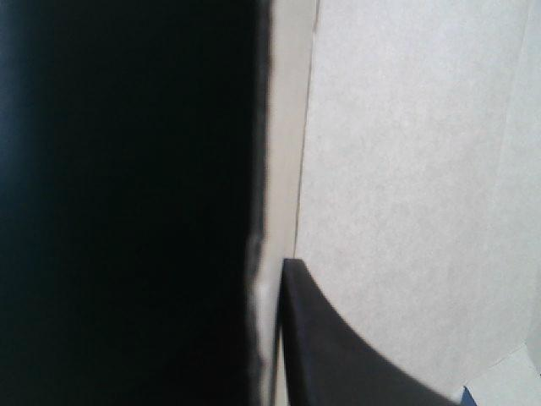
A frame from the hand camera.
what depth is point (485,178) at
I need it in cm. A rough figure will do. approximately 23 centimetres
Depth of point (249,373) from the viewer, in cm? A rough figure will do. approximately 7 centimetres
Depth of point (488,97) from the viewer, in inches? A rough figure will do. approximately 8 inches
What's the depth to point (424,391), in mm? approximately 60 millimetres
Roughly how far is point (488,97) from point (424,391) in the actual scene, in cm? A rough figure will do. approximately 19 centimetres
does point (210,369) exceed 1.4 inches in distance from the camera yes
